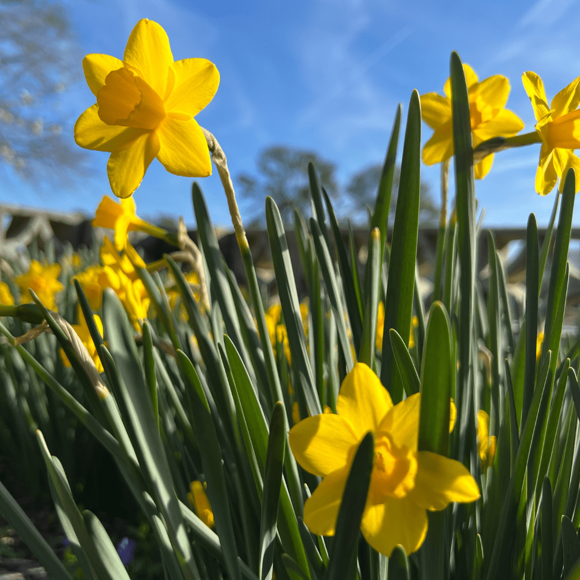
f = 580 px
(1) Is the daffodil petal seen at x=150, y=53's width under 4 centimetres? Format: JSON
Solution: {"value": true}
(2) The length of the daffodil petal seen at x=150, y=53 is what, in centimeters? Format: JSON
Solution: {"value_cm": 3.1}
